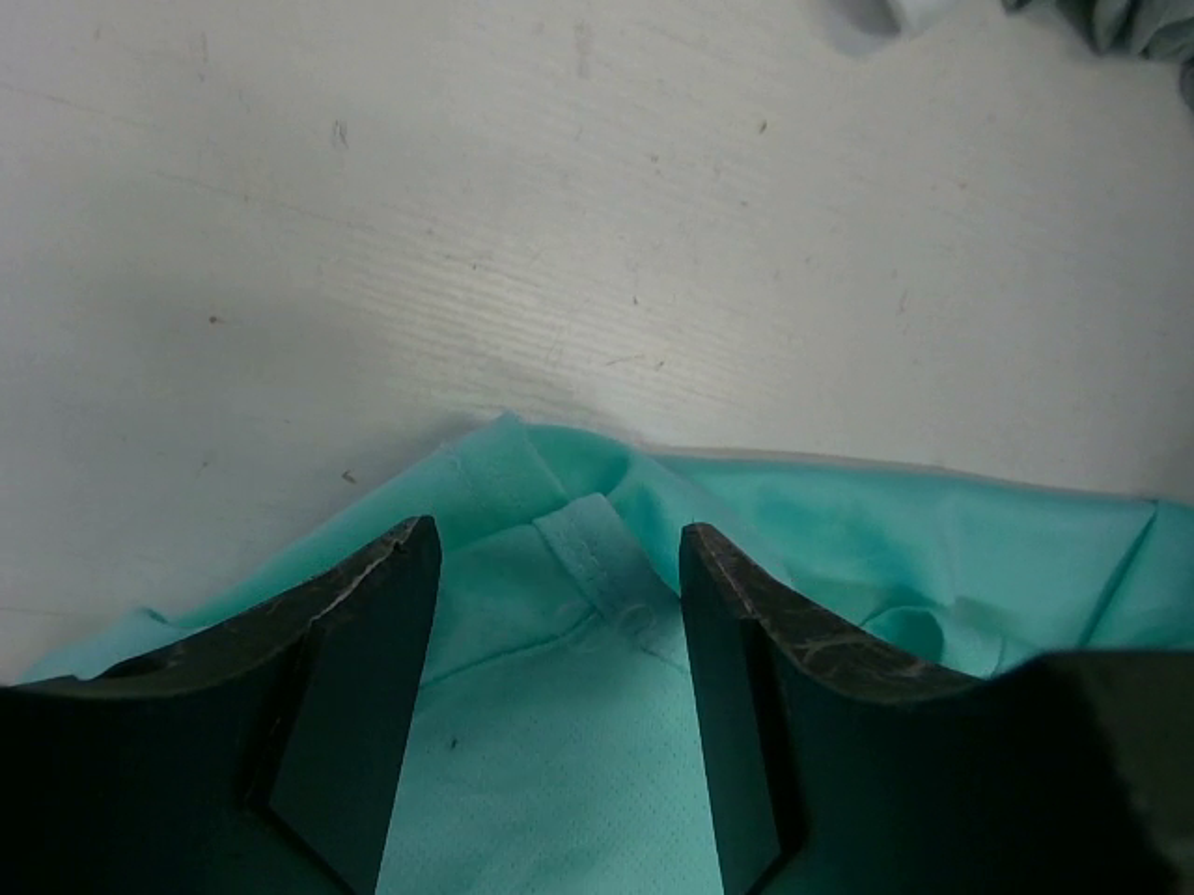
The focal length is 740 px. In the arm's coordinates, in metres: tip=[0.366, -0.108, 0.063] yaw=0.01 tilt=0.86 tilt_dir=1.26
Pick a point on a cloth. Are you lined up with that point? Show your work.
Cloth: pixel (553, 774)
Spot straight below the gripper: (537, 524)
Gap right in the image ≈ 0.002 m
Gap up in the image ≈ -0.058 m
Image right, in the arm's axes = (cos(yaw), sin(yaw)) = (cos(0.01), sin(0.01)) = (1.000, 0.010)
Image up, in the arm's axes = (-sin(yaw), cos(yaw)) = (-0.010, 1.000)
Move = gap right × image right + gap up × image up = 0.002 × (1.000, 0.010) + (-0.058) × (-0.010, 1.000) = (0.003, -0.058) m
New position = tip + move = (0.366, -0.108) + (0.003, -0.058) = (0.369, -0.166) m
Length of the move = √(0.003² + (-0.058)²) = 0.058 m
Lined up (within 0.02 m)? 0.058 ≥ 0.02, so no
